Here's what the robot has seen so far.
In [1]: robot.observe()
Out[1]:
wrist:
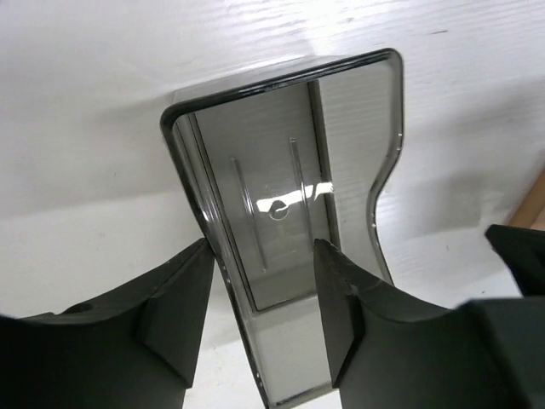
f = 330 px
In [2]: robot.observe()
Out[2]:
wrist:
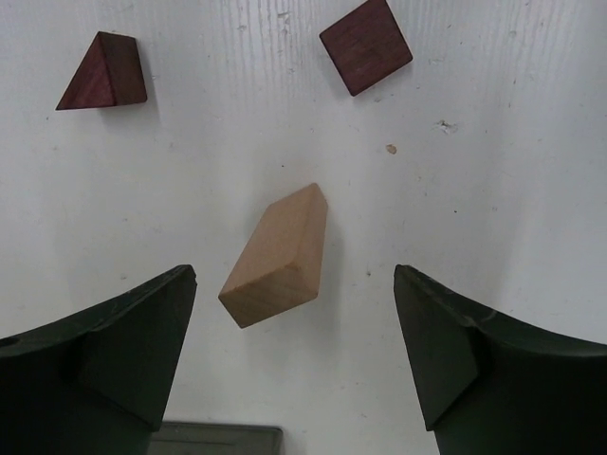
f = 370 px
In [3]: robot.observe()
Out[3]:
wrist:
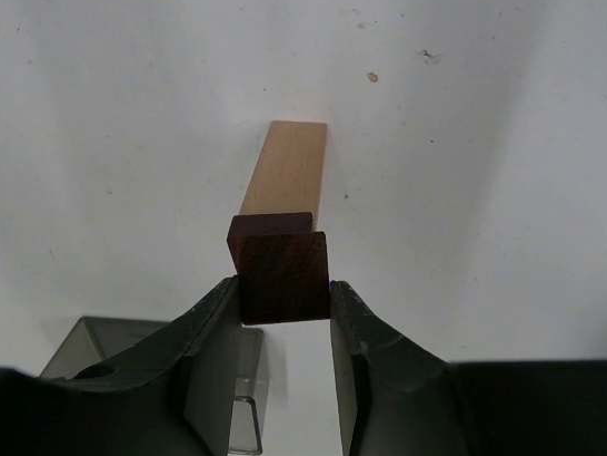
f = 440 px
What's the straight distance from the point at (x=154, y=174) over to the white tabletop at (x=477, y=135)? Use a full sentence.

Taking depth into account, the point at (x=154, y=174) and the white tabletop at (x=477, y=135) are 18.4 cm apart.

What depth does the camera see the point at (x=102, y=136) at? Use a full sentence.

By my estimate, the point at (x=102, y=136) is 24.8 cm from the camera.

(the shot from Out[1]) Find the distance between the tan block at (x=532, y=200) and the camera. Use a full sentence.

In camera coordinates, the tan block at (x=532, y=200) has a depth of 24.0 cm.

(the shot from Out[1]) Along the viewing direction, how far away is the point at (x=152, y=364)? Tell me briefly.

The point at (x=152, y=364) sits 7.8 cm from the camera.

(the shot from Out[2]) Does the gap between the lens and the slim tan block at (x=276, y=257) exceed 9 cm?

Yes

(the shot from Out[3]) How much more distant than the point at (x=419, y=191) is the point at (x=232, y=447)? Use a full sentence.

Subtracting the depth of the point at (x=419, y=191) from that of the point at (x=232, y=447) gives 8.0 cm.

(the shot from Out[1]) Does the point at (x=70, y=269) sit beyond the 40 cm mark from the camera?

No

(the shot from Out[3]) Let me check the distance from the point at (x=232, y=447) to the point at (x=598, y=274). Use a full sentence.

The Euclidean distance from the point at (x=232, y=447) to the point at (x=598, y=274) measures 28.9 cm.

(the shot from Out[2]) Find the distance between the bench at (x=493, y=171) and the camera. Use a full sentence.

The camera sees the bench at (x=493, y=171) at a depth of 18.2 cm.

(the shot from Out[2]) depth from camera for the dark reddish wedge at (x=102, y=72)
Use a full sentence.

The dark reddish wedge at (x=102, y=72) appears at a camera distance of 15.2 cm.

